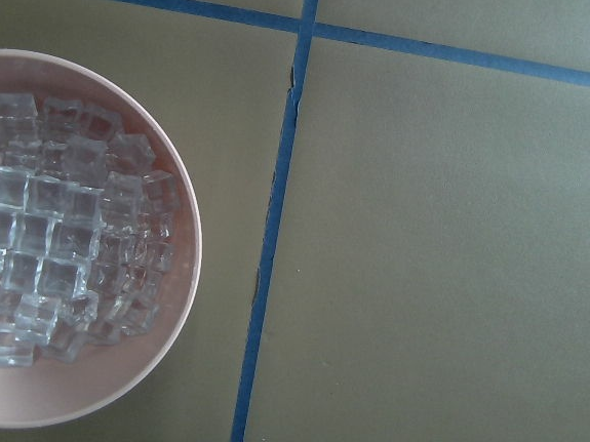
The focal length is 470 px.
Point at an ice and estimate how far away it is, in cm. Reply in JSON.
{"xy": [11, 350], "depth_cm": 29.8}
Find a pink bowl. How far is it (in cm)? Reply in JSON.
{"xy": [48, 393], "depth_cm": 28.4}
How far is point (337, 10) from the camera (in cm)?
34.3
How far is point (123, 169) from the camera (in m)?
0.29
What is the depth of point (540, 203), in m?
0.36
